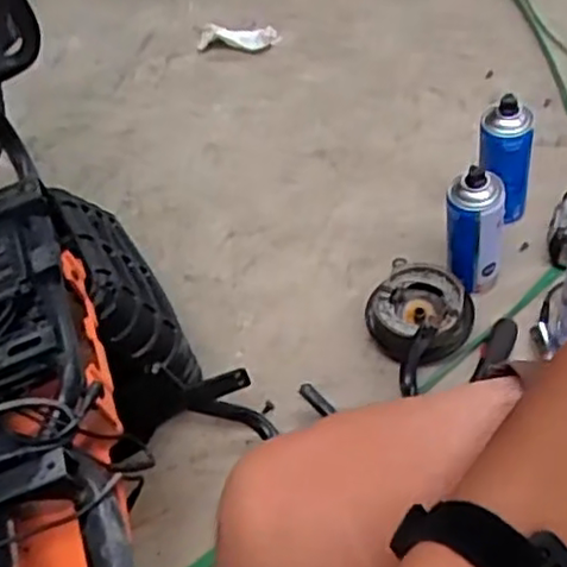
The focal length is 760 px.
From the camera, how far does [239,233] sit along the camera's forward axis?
1.075 meters

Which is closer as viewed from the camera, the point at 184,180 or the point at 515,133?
the point at 515,133

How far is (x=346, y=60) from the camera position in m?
1.323

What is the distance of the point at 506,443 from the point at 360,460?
67mm

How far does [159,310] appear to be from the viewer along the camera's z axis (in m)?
0.845

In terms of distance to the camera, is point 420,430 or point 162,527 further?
point 162,527

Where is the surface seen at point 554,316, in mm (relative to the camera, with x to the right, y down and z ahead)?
(334, 41, 919)

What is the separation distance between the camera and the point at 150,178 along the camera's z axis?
1.205 m

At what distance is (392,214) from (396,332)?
0.247 meters

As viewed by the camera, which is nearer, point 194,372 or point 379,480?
point 379,480

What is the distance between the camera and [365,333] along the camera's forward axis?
94.6 cm

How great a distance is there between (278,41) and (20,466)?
100.2cm

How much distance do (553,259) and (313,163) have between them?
1.326 ft

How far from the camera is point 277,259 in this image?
1045mm

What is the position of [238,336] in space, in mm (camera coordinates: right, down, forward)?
(-56, 68, 966)

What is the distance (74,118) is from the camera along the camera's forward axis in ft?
4.265

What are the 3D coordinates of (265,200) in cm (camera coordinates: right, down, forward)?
(-2.5, -12.1, 112.6)

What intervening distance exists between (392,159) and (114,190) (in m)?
0.431

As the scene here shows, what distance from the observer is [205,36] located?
1.409 metres

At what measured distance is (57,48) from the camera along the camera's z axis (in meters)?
1.434

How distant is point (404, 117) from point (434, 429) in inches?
37.70

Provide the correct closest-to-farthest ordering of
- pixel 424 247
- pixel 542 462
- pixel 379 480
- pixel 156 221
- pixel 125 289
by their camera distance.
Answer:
pixel 542 462 → pixel 379 480 → pixel 125 289 → pixel 424 247 → pixel 156 221

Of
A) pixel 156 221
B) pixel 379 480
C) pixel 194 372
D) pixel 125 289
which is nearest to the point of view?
pixel 379 480
